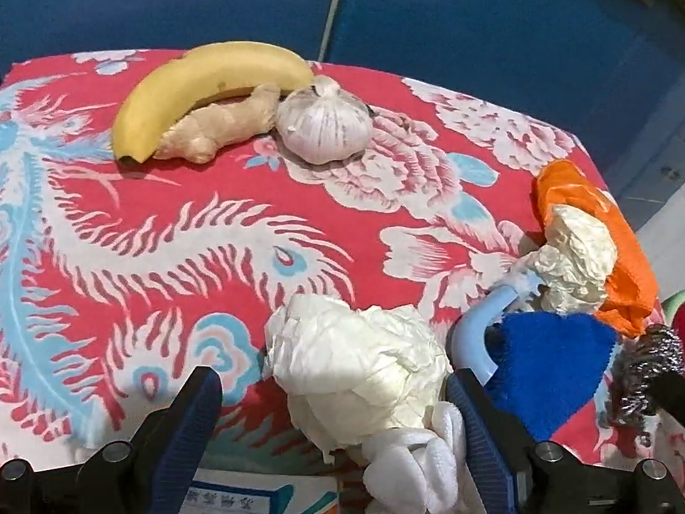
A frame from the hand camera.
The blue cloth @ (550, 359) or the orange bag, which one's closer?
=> blue cloth
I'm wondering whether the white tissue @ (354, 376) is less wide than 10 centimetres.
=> Yep.
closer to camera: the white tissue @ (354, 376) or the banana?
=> white tissue
